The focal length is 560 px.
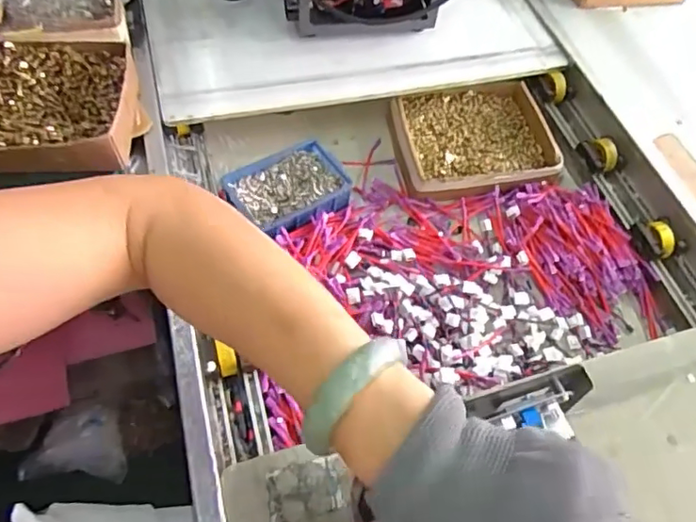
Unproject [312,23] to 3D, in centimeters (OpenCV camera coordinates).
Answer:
(-5.2, -35.2, 83.5)

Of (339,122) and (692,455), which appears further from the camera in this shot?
(339,122)

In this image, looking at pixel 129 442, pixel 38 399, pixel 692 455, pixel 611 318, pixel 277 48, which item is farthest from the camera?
pixel 129 442

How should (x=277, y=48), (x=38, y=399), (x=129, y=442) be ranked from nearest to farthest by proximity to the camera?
(x=277, y=48) < (x=38, y=399) < (x=129, y=442)

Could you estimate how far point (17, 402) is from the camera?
3.003ft

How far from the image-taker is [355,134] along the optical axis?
86.5 centimetres

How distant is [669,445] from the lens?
54.2cm

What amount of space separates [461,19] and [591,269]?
479 mm

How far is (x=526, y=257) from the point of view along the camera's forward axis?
704 millimetres

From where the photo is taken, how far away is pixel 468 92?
86.0 cm

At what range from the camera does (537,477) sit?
0.234m

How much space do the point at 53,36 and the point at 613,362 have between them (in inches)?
30.35

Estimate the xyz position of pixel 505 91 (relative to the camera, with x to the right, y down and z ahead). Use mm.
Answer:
(246, -264, 870)

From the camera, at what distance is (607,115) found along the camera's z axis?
823 millimetres

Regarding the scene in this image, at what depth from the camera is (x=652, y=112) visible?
0.795 metres

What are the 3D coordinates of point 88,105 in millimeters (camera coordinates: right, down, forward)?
(-315, -189, 695)

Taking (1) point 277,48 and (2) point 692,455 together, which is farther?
(1) point 277,48

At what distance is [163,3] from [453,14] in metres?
0.457

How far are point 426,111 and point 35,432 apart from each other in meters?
1.033

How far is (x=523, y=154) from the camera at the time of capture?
80.9cm

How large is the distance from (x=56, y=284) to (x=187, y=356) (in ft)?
0.871

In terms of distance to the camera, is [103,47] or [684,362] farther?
[103,47]

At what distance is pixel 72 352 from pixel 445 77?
2.453ft
